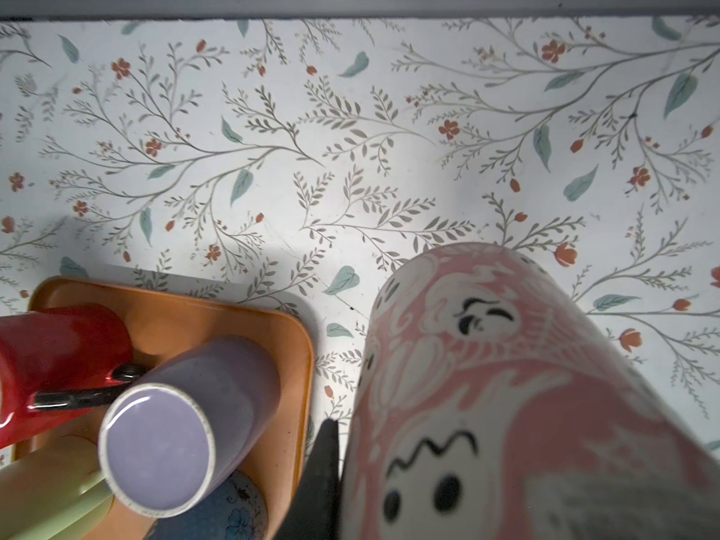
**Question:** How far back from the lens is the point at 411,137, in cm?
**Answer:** 24

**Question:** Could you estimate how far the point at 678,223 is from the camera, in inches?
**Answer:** 9

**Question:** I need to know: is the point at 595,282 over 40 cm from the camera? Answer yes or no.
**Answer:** no

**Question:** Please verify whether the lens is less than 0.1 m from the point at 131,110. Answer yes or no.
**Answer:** no

